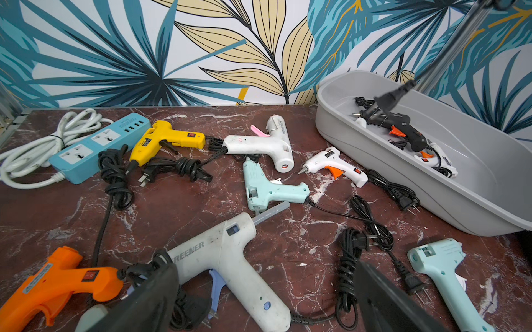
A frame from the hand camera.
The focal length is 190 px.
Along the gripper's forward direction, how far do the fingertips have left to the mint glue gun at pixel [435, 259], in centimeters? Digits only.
13.5
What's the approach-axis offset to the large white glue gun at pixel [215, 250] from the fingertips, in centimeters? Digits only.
10.6
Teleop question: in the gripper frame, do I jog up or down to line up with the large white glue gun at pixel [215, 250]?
down
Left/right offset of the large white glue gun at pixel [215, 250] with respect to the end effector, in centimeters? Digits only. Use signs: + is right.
-6.5
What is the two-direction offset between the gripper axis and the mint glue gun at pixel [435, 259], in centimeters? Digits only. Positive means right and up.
[26.7, -16.9]
